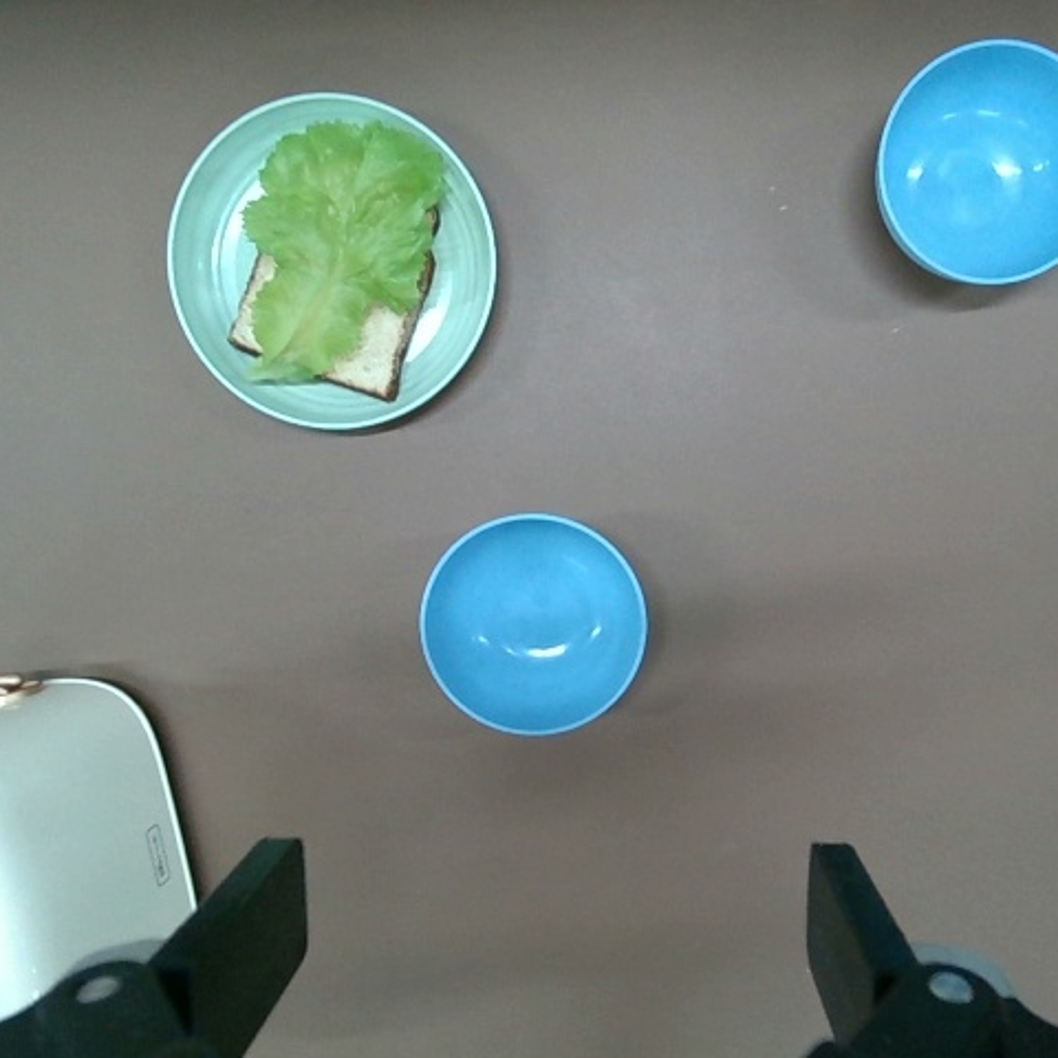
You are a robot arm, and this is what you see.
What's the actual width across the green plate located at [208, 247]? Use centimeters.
Around 19.9cm across.
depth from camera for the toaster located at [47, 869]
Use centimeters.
The toaster located at [47, 869] sits about 44.2cm away.
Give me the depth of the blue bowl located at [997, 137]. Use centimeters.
About 51.9cm.
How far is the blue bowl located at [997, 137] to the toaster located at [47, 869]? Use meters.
Around 0.680m, point to point.
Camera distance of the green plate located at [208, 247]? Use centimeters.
Close to 52.6cm.
